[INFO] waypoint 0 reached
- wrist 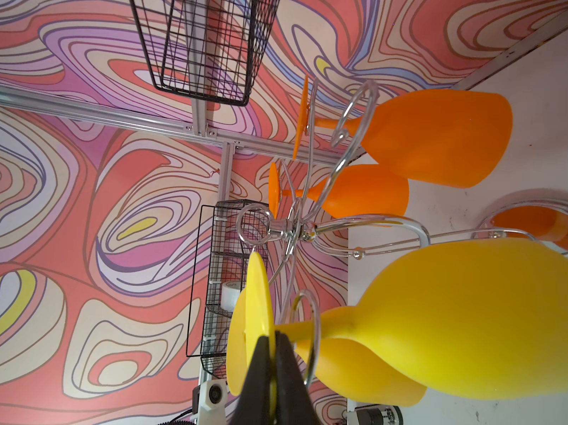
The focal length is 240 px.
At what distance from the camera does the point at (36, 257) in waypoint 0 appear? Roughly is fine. 520 millimetres.
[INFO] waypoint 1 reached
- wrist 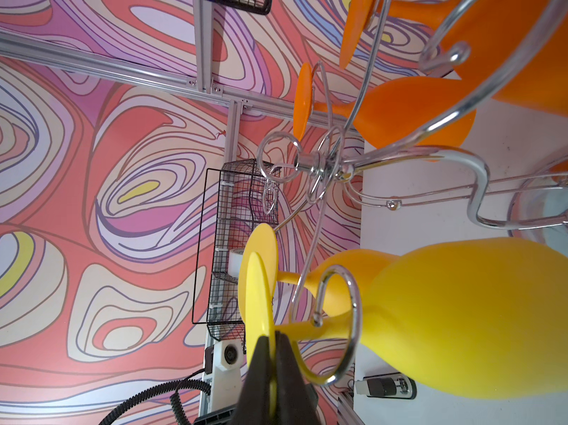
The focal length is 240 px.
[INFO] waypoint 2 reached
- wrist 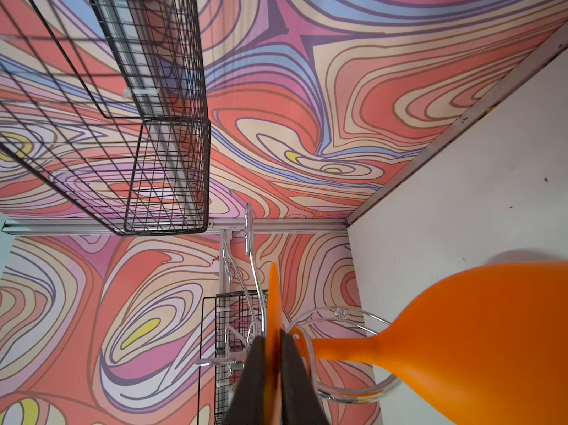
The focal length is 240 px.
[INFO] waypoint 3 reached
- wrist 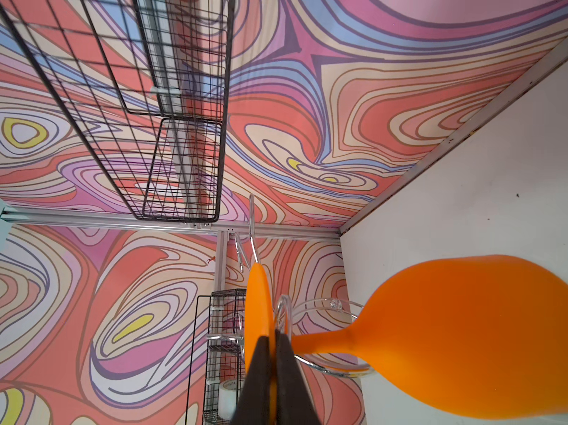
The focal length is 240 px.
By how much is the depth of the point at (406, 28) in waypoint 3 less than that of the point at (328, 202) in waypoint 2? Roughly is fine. 379 millimetres.
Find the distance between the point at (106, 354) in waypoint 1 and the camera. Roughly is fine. 520 millimetres.
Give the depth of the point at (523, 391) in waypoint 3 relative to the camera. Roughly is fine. 112 millimetres.
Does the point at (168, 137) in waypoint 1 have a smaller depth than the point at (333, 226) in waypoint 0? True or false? False.
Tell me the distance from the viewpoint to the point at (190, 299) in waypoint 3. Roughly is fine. 648 millimetres.
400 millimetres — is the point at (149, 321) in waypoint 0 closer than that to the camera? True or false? False.
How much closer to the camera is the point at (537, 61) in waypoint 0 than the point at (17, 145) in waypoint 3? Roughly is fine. 86 millimetres.
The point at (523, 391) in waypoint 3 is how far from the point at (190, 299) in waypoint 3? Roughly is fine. 667 millimetres.
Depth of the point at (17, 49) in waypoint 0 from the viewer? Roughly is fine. 430 millimetres.
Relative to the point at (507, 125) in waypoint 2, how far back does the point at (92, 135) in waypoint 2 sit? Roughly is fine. 51 millimetres.
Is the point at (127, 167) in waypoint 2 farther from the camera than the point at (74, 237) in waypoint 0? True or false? False.
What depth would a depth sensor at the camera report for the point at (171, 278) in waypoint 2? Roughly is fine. 647 millimetres.
